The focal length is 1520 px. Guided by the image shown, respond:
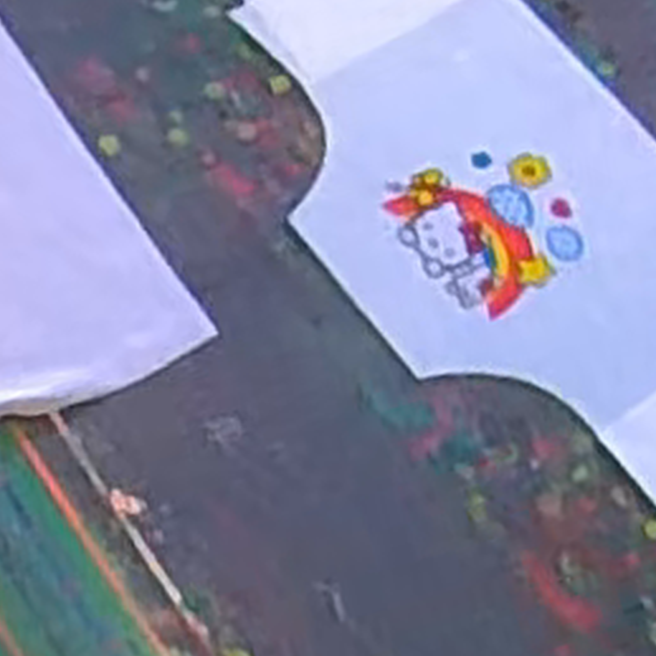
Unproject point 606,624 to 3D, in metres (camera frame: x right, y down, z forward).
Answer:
(0.110, 0.117, 0.595)

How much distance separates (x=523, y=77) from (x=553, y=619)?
10.44 inches

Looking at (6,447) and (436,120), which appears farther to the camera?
(436,120)

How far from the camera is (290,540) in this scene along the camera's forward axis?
0.614 m

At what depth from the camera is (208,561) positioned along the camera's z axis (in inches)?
24.07

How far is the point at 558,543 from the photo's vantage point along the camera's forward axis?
0.612 metres

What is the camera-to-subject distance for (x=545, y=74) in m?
0.726

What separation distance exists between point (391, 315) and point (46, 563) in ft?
0.595

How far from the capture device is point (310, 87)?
2.354 feet

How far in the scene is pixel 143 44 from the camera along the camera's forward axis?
0.735 m

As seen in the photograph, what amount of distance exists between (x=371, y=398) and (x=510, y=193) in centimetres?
12.4

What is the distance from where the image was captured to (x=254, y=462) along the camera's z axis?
630 mm

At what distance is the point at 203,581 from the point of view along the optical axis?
60.7 cm

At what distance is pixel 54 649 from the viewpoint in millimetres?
585

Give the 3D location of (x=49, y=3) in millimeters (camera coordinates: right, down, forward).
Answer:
(-136, -158, 749)

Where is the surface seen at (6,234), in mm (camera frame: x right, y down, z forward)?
(-143, -41, 677)

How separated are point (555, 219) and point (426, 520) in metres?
0.159

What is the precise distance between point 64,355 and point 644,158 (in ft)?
0.922

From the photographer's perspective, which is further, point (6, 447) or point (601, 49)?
point (601, 49)

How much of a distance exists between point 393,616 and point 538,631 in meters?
0.057
